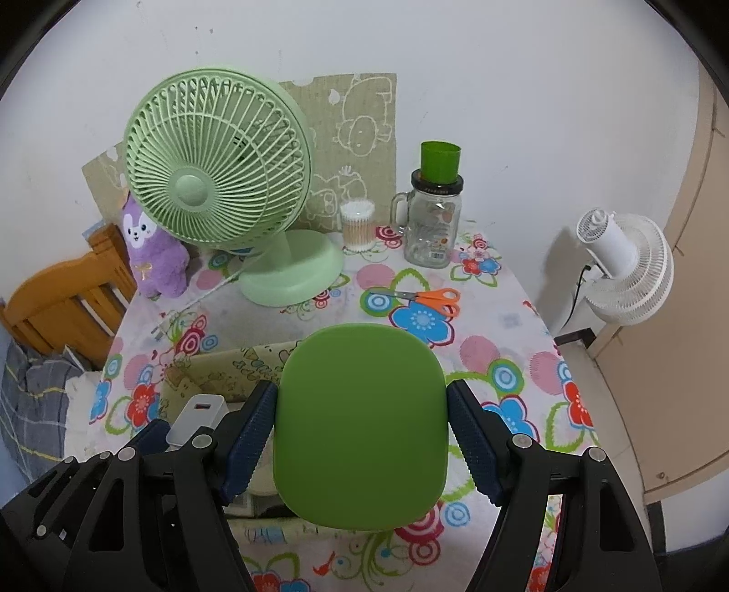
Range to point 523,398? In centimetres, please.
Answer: around 27.6 cm
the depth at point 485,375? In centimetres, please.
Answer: around 30.0 cm
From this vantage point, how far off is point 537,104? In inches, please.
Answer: around 13.4 in
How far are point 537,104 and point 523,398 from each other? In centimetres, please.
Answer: around 51.5 cm
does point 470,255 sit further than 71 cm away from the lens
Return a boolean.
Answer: false
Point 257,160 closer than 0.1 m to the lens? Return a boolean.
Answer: false
